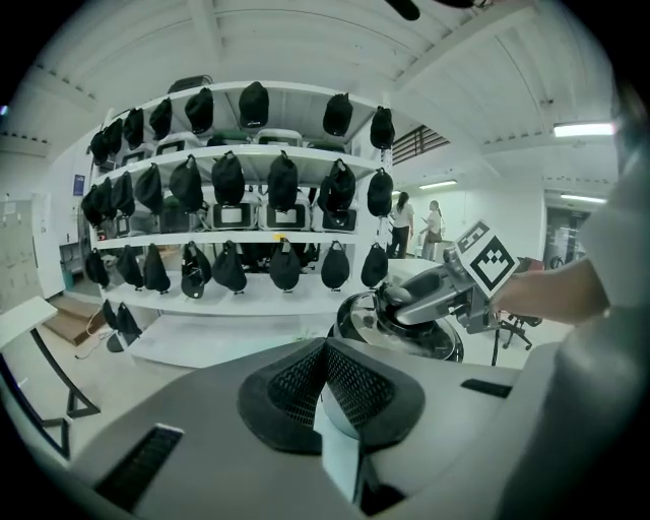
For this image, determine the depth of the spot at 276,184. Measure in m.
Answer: Its depth is about 0.591 m.
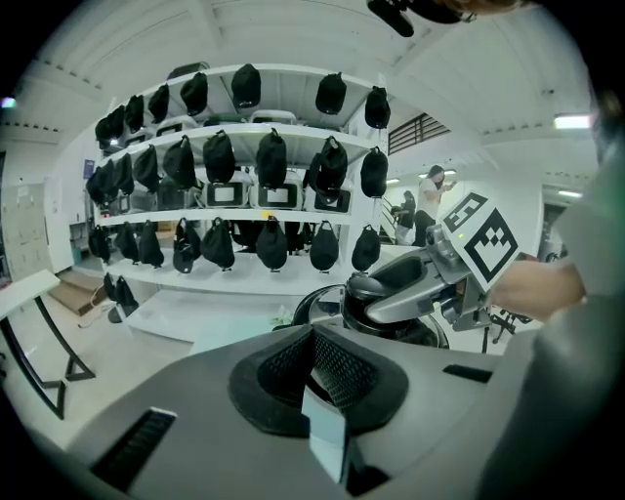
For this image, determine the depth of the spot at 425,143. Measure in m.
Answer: Its depth is about 2.520 m.
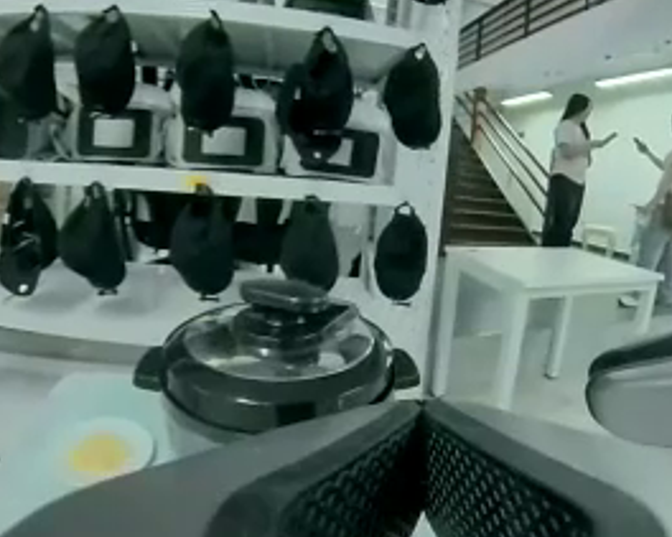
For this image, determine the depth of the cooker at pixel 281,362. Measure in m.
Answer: Its depth is about 0.376 m.
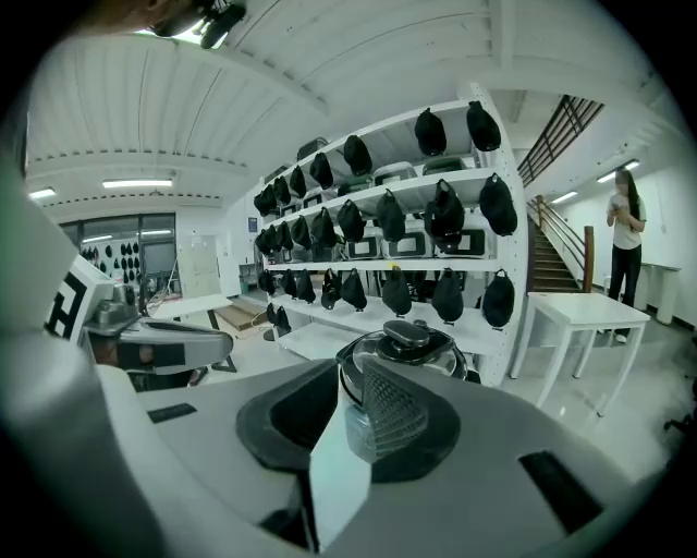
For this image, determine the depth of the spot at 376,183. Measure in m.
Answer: Its depth is about 1.033 m.
